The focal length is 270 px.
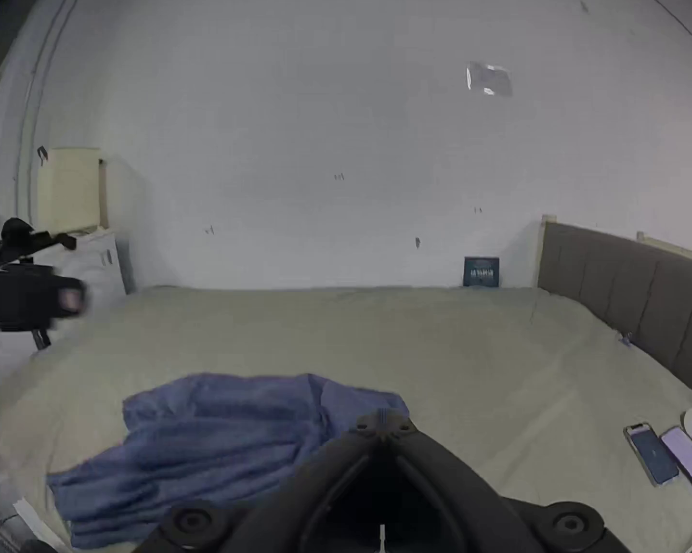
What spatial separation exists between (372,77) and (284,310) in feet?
3.348

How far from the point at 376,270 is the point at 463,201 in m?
0.492

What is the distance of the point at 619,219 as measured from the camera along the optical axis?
97.5cm

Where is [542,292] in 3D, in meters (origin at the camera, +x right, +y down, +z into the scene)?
(0.812, 0.057, 0.937)

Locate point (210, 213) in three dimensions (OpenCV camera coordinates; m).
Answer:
(-0.657, -0.304, 1.208)

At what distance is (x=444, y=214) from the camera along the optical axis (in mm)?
1110

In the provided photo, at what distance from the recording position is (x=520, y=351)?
0.556 m

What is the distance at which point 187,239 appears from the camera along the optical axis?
1254mm

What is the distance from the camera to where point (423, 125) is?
1.020m

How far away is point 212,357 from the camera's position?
620 mm

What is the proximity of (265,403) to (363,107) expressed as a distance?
112.4 centimetres

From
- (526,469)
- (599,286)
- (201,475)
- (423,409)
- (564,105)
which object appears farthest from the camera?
(564,105)

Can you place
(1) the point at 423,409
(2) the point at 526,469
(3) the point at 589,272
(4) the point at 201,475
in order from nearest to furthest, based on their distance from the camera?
1. (2) the point at 526,469
2. (4) the point at 201,475
3. (1) the point at 423,409
4. (3) the point at 589,272

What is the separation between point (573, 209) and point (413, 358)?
118.2 centimetres

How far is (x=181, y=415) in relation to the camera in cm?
41.9

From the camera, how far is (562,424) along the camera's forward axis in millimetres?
324

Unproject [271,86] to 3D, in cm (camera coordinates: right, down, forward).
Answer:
(-36.4, -85.0, 103.0)

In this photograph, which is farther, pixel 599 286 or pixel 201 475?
pixel 599 286

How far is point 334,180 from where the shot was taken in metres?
1.120

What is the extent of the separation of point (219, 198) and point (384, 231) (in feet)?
2.559

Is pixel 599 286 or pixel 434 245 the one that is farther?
pixel 434 245

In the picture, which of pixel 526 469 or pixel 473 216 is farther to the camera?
pixel 473 216

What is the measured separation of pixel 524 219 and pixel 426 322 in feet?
2.533
